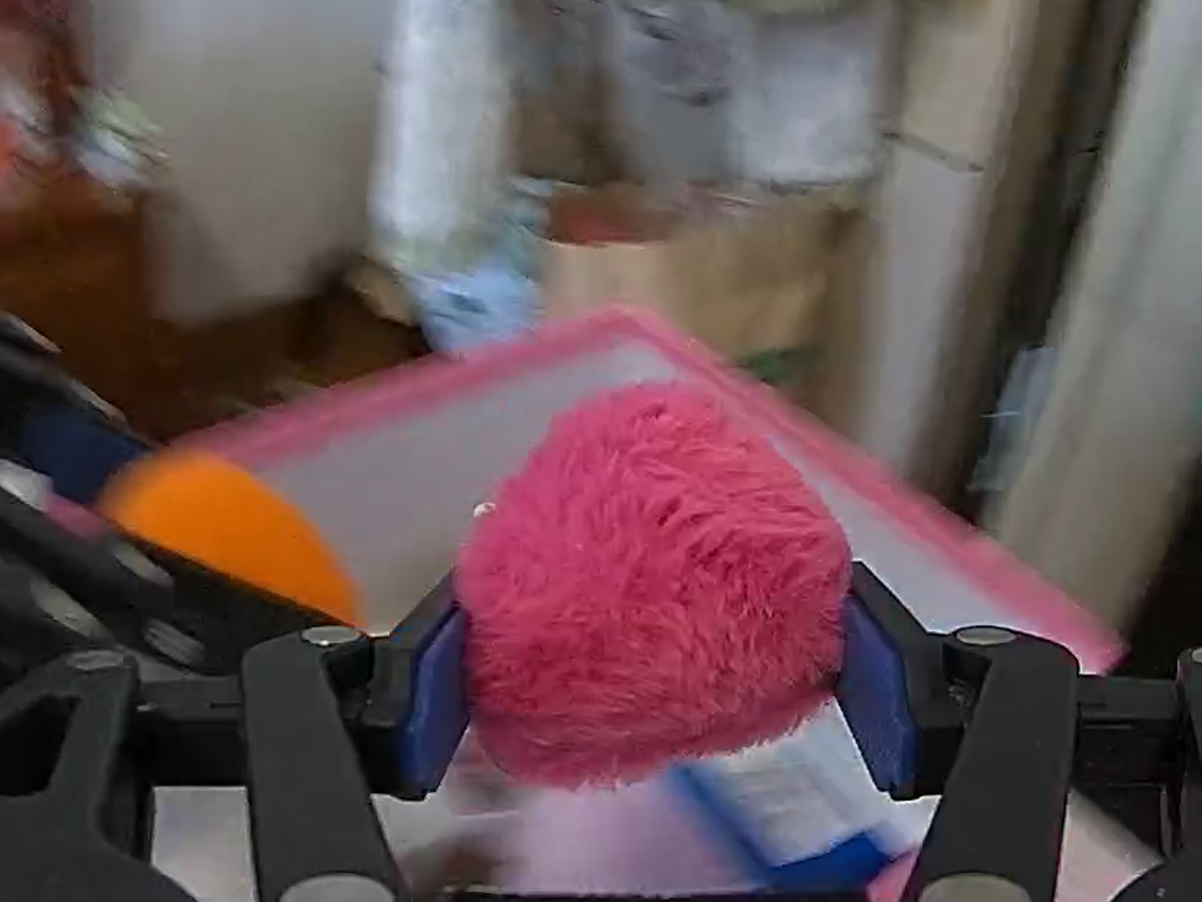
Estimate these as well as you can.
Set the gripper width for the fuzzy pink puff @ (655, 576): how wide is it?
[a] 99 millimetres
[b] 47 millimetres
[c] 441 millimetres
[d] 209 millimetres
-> b
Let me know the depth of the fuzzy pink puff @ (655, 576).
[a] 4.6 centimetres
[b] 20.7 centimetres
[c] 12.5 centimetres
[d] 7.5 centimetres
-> c
